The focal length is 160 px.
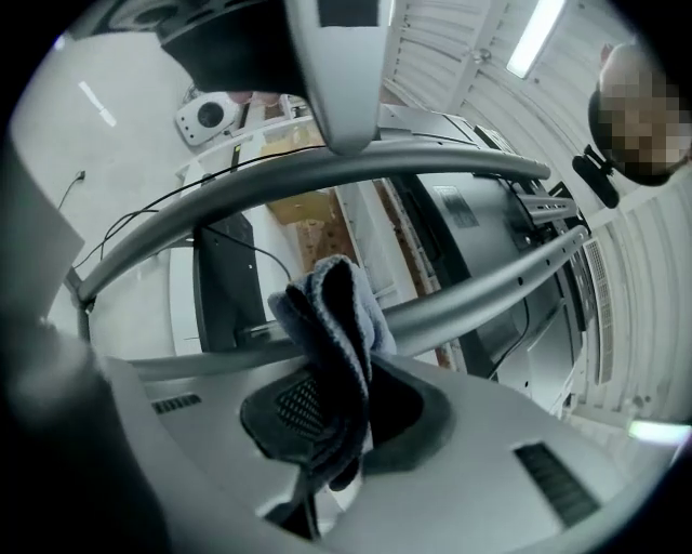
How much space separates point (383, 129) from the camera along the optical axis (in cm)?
32.8

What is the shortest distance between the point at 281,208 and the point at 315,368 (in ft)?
2.269

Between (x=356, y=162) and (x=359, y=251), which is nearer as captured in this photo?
(x=356, y=162)

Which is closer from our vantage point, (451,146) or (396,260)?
(451,146)

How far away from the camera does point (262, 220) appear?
54.1 cm

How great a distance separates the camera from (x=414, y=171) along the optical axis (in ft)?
0.644

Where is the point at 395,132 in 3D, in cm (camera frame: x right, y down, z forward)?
(11.7, -36.0, 33.4)

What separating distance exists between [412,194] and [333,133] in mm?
269

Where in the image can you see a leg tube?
(486, 297)

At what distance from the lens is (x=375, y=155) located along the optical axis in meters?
0.173

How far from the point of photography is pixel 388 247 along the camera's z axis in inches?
20.63

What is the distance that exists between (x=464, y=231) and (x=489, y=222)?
85mm

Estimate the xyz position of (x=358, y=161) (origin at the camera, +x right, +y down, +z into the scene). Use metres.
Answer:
(0.011, -0.133, 0.173)

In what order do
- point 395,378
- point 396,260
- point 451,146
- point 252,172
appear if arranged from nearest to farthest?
1. point 395,378
2. point 252,172
3. point 451,146
4. point 396,260

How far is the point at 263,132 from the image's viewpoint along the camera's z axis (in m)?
0.662

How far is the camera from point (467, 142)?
0.412 metres

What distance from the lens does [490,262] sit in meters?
0.225

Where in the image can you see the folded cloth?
(335, 314)

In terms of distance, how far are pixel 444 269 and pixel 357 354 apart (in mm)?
252
